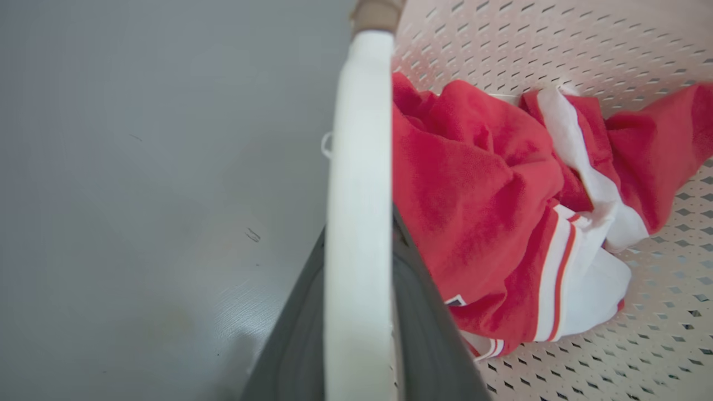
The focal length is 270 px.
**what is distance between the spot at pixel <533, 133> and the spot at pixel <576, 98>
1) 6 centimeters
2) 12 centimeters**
1

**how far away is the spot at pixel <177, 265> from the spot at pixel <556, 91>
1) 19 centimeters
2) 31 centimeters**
2

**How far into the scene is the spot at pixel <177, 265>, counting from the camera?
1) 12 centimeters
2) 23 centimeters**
2

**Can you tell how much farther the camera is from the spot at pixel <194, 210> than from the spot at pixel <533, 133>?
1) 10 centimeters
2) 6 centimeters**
1

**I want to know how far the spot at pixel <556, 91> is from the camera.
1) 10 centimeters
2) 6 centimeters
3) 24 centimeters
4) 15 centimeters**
4

